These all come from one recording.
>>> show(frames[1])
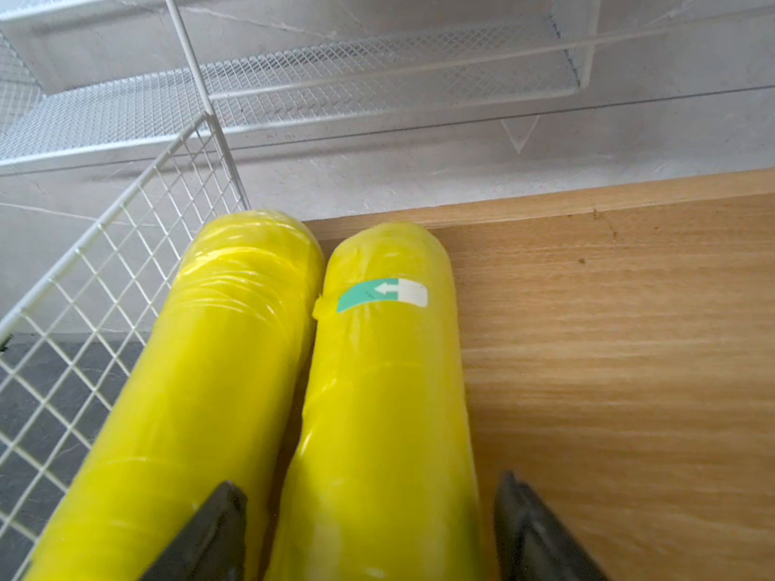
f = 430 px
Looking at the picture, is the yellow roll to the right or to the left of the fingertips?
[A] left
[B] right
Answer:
[A]
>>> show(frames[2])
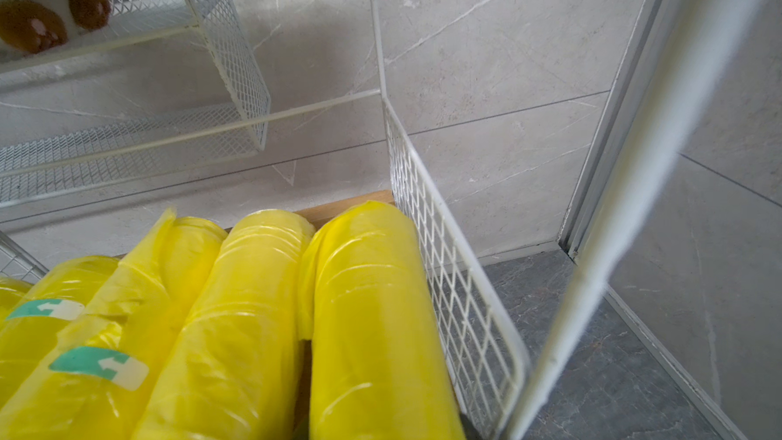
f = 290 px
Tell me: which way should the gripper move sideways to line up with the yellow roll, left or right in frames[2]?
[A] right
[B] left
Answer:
[B]
